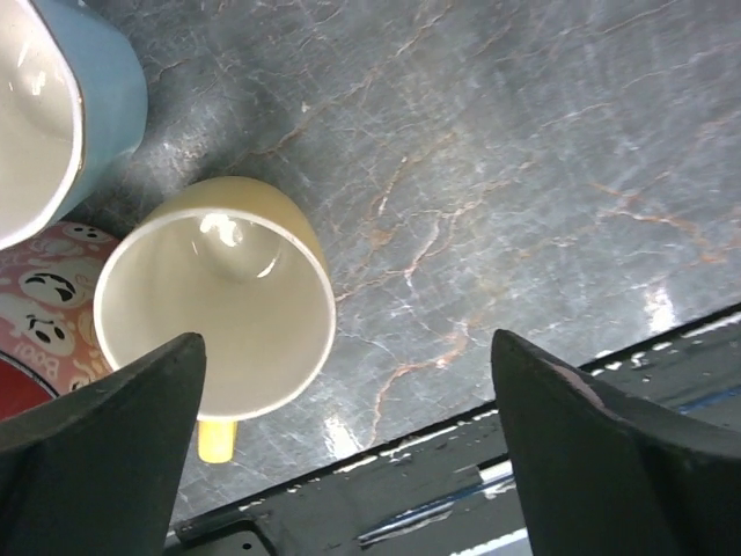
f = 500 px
Input: How far must you still advance to be level with the cup at pixel [217, 271]?
1) 0.165 meters 2) 0.093 meters
Output: 2
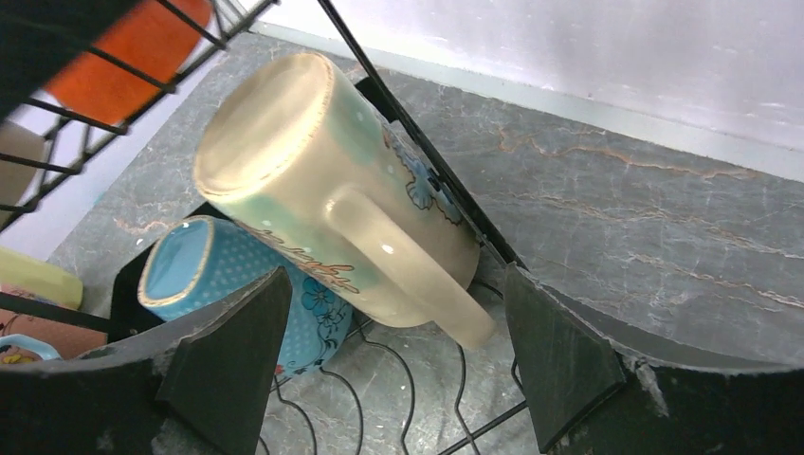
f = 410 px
Input: How far must you still advance to be level with the blue dotted cup at pixel [208, 258]?
1) 0.047 meters 2) 0.032 meters
Output: 2
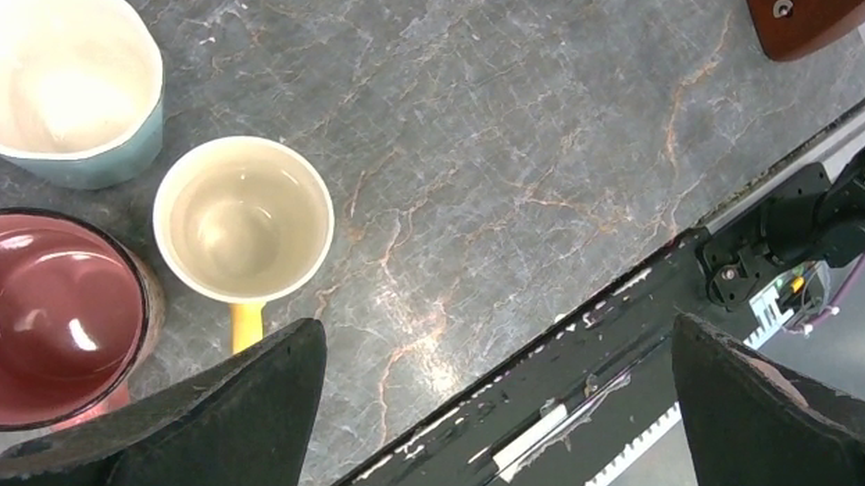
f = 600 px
Input: How far must you still advance to be level with the cup at pixel [34, 60]?
1) 0.189 meters 2) 0.320 meters
Output: 1
